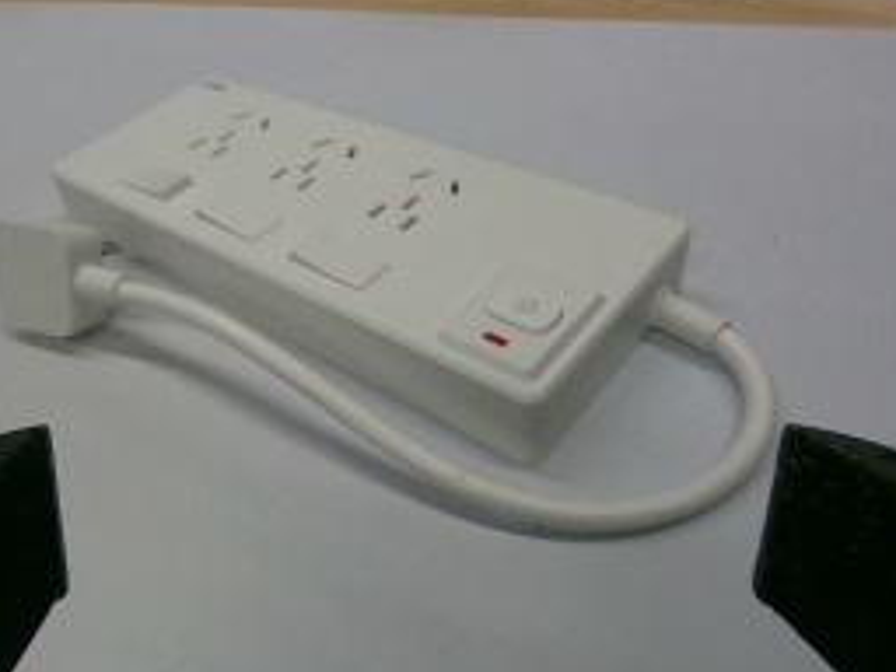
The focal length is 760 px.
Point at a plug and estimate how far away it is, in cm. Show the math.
Position in the image: (36, 250)
Opposite edges: (45, 225), (55, 333)
Apparent size = √((55 − 45)² + (333 − 225)²) = 108 px
Actual size ≈ 3.4 cm
Distance = focal length × actual size ÷ apparent size = 760 × 3.4 ÷ 108 = 23.9 cm
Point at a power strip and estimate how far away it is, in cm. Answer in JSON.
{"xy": [460, 274], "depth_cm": 21.5}
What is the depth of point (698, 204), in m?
0.262
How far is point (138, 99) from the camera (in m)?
0.375
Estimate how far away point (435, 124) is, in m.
0.322
